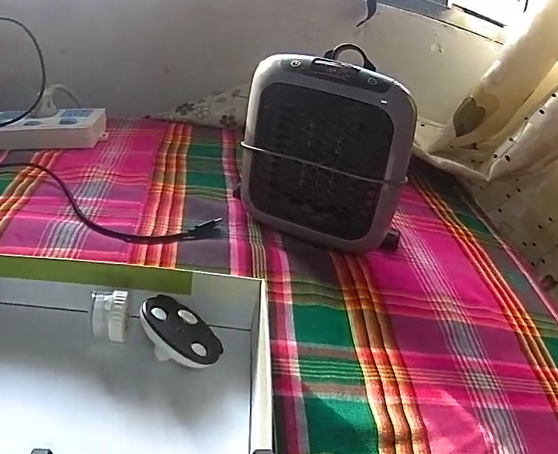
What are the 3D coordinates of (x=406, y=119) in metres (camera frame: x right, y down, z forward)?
(0.086, -0.073, 0.301)

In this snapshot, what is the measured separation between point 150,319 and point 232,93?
41.3 cm

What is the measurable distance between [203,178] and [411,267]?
7.91 inches

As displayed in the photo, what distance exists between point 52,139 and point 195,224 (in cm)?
21.7

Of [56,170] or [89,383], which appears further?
[56,170]

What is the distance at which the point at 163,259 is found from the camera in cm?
30.2

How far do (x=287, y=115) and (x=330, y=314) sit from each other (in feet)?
0.440

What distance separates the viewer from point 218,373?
0.728 feet

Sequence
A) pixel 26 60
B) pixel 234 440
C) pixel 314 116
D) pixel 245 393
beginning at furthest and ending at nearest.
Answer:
1. pixel 26 60
2. pixel 314 116
3. pixel 245 393
4. pixel 234 440

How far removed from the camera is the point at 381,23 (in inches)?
22.96

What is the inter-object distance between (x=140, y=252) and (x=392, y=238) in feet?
0.641

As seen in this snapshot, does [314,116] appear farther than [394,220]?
No

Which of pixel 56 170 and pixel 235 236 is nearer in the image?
pixel 235 236

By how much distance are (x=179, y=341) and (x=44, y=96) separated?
39.1cm

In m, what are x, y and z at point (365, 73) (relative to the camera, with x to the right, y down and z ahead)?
(0.062, -0.104, 0.305)

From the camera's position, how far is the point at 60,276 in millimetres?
230

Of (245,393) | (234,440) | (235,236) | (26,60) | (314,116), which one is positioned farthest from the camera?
(26,60)

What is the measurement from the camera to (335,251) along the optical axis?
0.353 metres

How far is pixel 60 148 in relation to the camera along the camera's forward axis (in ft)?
1.495

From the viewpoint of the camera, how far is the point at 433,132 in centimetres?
58.1

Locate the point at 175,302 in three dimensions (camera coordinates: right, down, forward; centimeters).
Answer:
(-5.4, 3.9, 23.8)

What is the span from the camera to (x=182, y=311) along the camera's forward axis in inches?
9.16

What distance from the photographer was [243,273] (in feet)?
1.001
